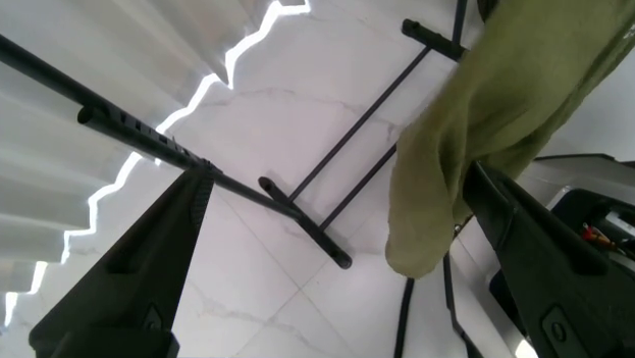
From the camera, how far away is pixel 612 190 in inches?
24.62

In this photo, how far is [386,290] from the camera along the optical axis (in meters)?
0.93

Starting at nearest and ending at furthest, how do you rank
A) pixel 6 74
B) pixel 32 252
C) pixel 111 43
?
pixel 6 74, pixel 111 43, pixel 32 252

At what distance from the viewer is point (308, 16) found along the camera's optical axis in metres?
1.27

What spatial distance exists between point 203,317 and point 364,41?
1086mm

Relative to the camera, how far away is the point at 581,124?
0.89 m

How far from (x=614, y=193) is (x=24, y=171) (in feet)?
5.04

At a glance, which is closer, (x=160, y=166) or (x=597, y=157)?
(x=597, y=157)

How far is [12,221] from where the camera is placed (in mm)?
1033

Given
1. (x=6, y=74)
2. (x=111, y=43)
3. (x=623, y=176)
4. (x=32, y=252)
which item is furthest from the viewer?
(x=32, y=252)

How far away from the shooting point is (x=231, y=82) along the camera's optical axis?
127.7cm

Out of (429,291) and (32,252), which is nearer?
(429,291)

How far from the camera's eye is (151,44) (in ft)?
3.44

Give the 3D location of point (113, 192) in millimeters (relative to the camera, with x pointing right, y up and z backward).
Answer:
(-809, -53, -1285)

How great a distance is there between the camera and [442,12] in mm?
1110

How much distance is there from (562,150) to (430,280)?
0.50 m

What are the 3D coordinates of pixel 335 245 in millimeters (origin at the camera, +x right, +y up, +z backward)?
(54, -197, -987)

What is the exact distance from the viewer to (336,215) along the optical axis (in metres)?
1.03

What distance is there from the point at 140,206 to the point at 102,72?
1.607ft

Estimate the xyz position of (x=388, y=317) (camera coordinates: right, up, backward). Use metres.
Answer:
(0.196, -0.382, -0.909)

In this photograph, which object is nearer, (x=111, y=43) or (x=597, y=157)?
(x=597, y=157)

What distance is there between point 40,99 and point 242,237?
0.70 m

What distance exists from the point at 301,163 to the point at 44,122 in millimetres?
776
